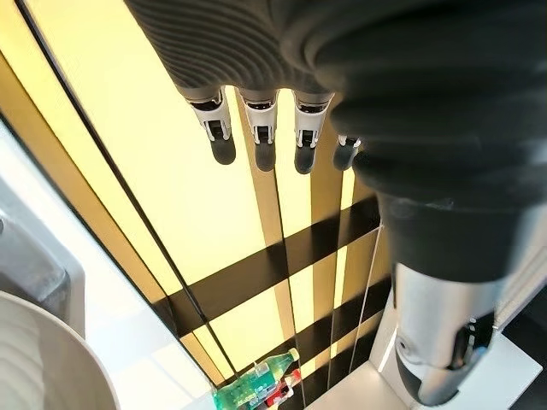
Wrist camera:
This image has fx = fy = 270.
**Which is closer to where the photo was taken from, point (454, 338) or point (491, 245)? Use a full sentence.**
Between point (454, 338) and point (491, 245), the one closer to the camera is point (491, 245).

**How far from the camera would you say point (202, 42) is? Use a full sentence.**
From the viewpoint of this photo, point (202, 42) is 7.3 cm away.

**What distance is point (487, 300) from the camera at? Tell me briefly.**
In camera coordinates, point (487, 300) has a depth of 7.6 cm.

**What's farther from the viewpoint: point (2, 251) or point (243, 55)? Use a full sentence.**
In terms of distance to the camera, between point (2, 251) and point (243, 55) the larger belongs to point (2, 251).

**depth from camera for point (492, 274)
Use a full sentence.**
The distance between the camera and point (492, 274) comes out to 6.9 cm.

